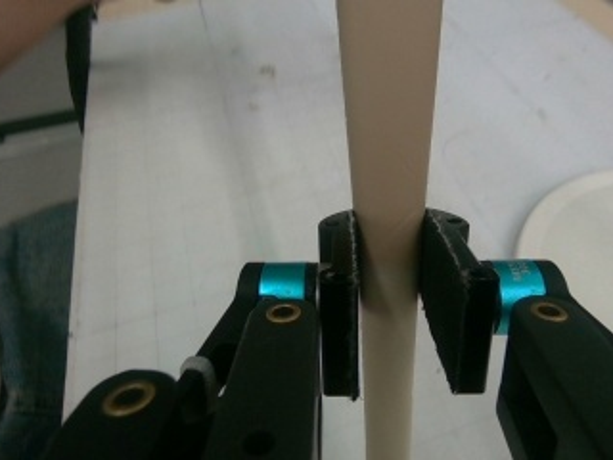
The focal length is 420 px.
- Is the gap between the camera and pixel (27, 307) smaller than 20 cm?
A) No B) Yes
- A)
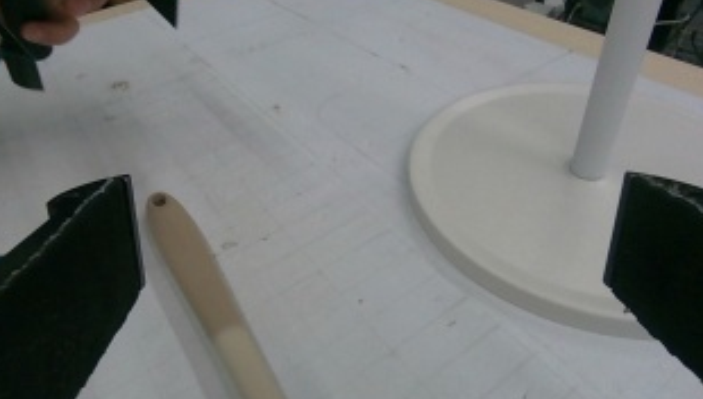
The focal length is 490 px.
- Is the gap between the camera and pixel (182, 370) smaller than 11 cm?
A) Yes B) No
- B)
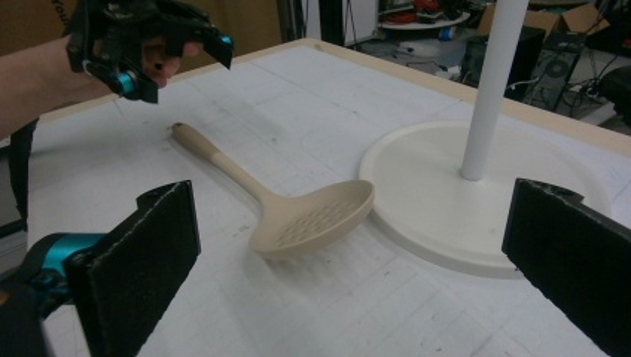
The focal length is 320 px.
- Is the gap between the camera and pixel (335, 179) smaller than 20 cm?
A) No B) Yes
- A)
